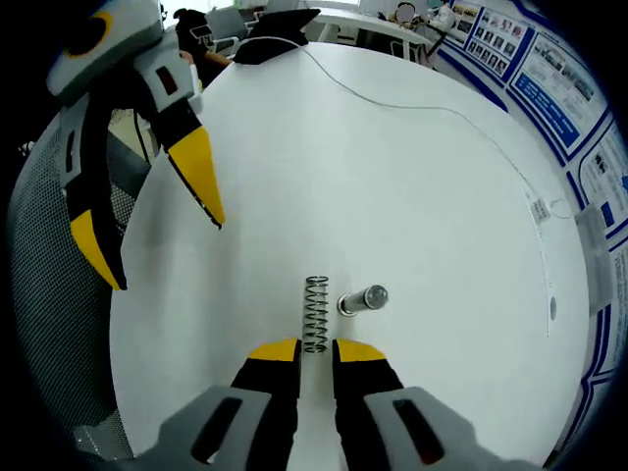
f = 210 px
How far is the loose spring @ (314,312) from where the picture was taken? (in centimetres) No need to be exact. 14 centimetres.
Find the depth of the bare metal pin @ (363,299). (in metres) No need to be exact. 0.09 metres.
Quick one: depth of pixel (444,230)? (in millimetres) 173 millimetres.
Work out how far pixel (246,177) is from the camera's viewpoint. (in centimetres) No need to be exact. 17 centimetres.
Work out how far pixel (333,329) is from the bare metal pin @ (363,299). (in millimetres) 58 millimetres.
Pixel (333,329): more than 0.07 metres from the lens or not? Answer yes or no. Yes.
